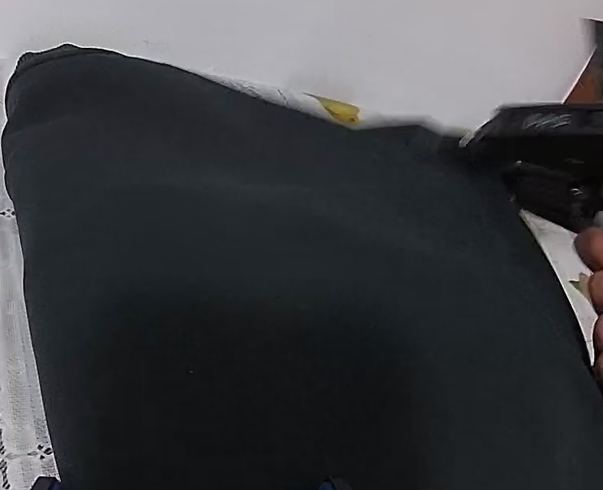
Question: Give me the depth of the spot at pixel [24, 456].
A. 5.1 inches
B. 8.7 inches
Answer: A

Question: i need the depth for the spot at pixel [83, 217]
A. 22.5 inches
B. 14.7 inches
C. 9.5 inches
D. 6.2 inches
Answer: D

Question: Need the camera-distance difference: the spot at pixel [589, 242] minus the spot at pixel [272, 251].
A. 0.6 inches
B. 3.9 inches
C. 1.1 inches
D. 2.1 inches
Answer: D

Question: Which is at a greater distance from the camera, the spot at pixel [449, 289] or the spot at pixel [537, 154]?
A. the spot at pixel [449, 289]
B. the spot at pixel [537, 154]
Answer: B

Question: What distance separates the spot at pixel [204, 10] from the camera?
A. 14.6 inches
B. 23.5 inches
Answer: A

